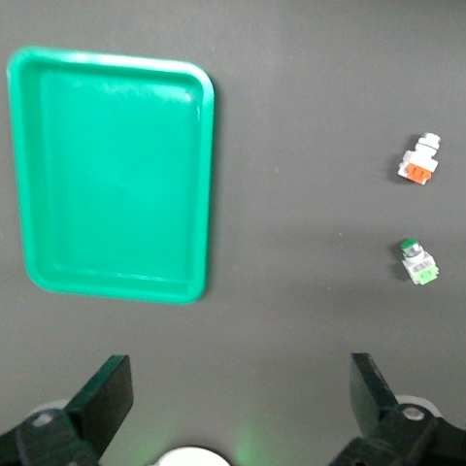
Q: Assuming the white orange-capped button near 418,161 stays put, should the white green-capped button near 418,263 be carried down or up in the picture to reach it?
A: up
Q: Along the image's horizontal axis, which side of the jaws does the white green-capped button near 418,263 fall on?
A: right
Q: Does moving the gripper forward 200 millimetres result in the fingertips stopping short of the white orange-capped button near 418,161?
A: yes
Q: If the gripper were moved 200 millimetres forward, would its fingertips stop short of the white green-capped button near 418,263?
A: yes
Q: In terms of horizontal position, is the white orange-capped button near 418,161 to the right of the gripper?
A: yes
